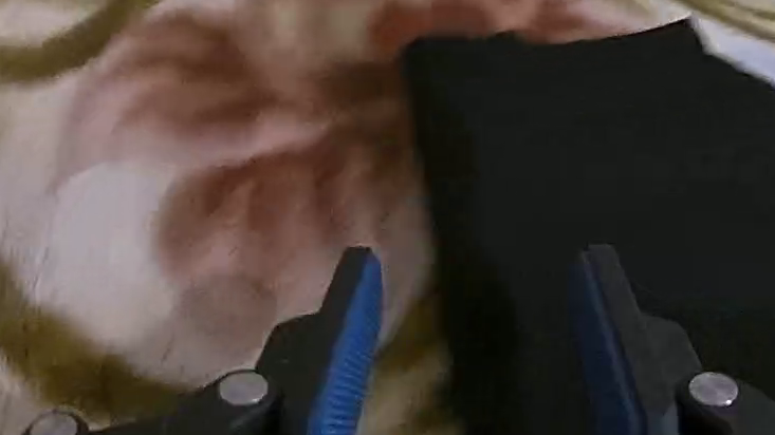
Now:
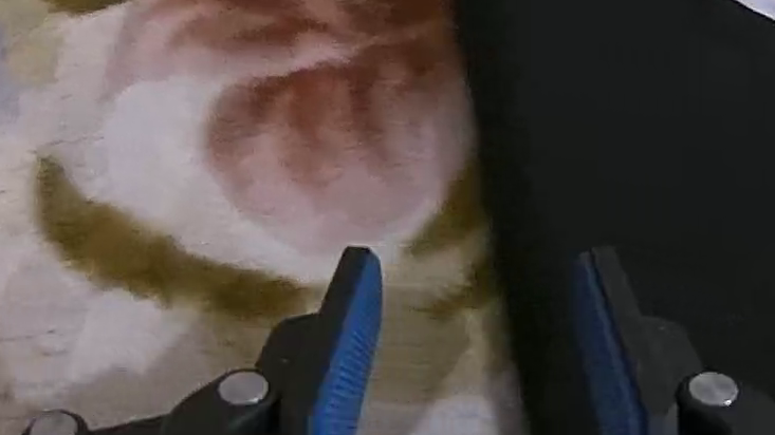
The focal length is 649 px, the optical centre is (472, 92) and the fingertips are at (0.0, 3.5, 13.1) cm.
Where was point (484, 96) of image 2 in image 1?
[442, 204]
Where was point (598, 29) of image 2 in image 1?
[583, 109]
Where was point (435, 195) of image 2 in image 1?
[398, 306]
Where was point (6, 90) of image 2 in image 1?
out of view
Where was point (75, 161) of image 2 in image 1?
[21, 260]
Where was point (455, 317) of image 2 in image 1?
out of view
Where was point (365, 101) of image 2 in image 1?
[327, 194]
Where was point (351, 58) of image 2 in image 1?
[314, 142]
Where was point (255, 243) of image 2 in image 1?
[206, 360]
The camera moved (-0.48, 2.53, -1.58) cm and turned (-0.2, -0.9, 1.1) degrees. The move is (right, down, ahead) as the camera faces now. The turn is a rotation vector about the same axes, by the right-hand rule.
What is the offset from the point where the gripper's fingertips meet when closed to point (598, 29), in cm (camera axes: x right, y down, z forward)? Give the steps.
Same point in image 1: (583, 109)
Lens distortion: small
Without the rotation = (583, 109) rotated by (0.2, 0.9, -1.1) degrees = (594, 105)
Disparity in y = 105 - 29 = 76 px
Pixels from centre = 105 - 92 = 13 px
Depth = (focal length * move down - pixels from centre * move ahead) / disparity = (649 * 2.53 - 13 * (-1.58)) / 76 = (1641.97 - (-20.54)) / 76 = 1662.51 / 76 = 21.9 cm
Right of the camera = (x - centre x) * depth / focal length = (598 - 472) * 21.9 / 649 = 4.3 cm
Down from the camera = (y - centre y) * depth / focal length = (29 - 92) * 21.9 / 649 = -2.1 cm
Offset = (right, down, depth) - fingertips = (4.3, -2.1, 21.9) - (0.0, 3.5, 13.1) = (4.3, -5.6, 8.8) cm
Would closing now pinch that exact spot? no
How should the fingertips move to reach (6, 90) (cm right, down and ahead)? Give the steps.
Same point in image 1: out of view, so can't triangulate
Depth ≈ 14.5 cm
Right of the camera ≈ -12.8 cm
Down from the camera ≈ -0.1 cm
Offset = (right, down, depth) - fingertips = (-12.8, -0.1, 14.5) - (0.0, 3.5, 13.1) = (-12.8, -3.6, 1.4) cm
Would closing now pinch that exact spot? no
